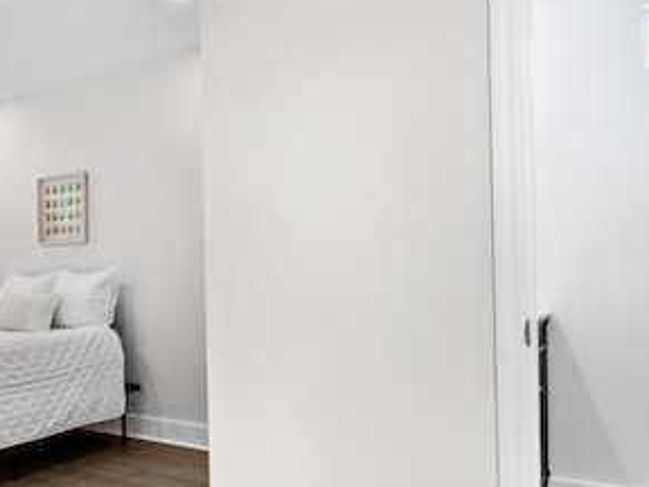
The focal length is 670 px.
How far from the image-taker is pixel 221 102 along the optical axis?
1931 millimetres

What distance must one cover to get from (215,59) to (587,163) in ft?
6.01

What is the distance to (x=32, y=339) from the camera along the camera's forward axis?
345cm

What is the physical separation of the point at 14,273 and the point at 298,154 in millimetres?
3524

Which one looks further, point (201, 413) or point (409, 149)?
point (201, 413)

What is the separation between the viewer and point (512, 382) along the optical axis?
155 centimetres

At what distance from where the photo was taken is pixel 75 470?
347 centimetres

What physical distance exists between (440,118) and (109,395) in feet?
10.0

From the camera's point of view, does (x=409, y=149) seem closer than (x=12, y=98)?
Yes

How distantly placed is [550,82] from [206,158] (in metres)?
1.83

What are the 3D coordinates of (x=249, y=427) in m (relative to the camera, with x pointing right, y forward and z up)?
(-0.22, 1.87, -0.52)

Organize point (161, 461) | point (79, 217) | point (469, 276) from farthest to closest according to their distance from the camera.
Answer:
point (79, 217)
point (161, 461)
point (469, 276)

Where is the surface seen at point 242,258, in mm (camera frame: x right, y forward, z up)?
(-244, 1891, -43)

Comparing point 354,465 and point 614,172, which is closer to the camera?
point 354,465

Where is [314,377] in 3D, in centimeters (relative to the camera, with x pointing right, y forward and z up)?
(-4, 178, -36)

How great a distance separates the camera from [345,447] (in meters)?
1.73

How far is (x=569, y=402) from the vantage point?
308 cm

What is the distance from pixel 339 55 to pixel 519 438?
1.02m

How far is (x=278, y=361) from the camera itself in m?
1.83

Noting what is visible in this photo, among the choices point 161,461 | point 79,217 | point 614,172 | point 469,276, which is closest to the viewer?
point 469,276

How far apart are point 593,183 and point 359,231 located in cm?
171

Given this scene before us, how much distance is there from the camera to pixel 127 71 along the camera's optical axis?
4284 millimetres

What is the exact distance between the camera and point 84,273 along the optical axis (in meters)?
4.34
